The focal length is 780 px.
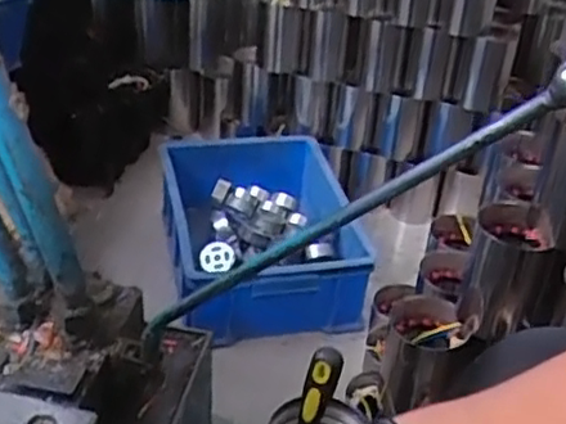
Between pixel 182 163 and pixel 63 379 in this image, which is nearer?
pixel 63 379

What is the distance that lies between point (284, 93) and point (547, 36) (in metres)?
0.516

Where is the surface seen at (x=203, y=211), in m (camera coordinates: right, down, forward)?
(-0.150, -0.001, 1.476)

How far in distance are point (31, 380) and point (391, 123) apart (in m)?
0.983

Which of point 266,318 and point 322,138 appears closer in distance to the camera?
point 266,318

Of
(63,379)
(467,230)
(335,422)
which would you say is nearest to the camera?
(63,379)

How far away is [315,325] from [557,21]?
2.526ft

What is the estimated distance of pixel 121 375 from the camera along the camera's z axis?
0.686 m

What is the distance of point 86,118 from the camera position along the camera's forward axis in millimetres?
1548

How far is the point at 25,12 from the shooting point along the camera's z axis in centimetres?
132.8

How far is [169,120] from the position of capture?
1768 millimetres

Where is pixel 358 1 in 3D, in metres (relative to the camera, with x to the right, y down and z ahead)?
(0.143, -0.400, 1.479)

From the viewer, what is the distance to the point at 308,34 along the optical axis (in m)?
1.461

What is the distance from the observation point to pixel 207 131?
179.1 centimetres

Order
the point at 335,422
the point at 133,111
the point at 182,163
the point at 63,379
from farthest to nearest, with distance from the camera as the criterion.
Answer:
1. the point at 133,111
2. the point at 182,163
3. the point at 335,422
4. the point at 63,379

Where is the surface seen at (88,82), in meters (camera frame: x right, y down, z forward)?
(-0.388, -0.258, 1.552)

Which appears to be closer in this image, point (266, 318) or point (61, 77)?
point (266, 318)

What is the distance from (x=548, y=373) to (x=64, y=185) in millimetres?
1264

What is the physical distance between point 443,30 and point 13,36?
0.745m

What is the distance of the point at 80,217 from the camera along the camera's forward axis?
57.73 inches

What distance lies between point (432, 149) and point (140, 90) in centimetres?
63.4

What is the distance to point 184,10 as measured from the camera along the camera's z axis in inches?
64.89

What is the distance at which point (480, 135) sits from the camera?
1.542ft
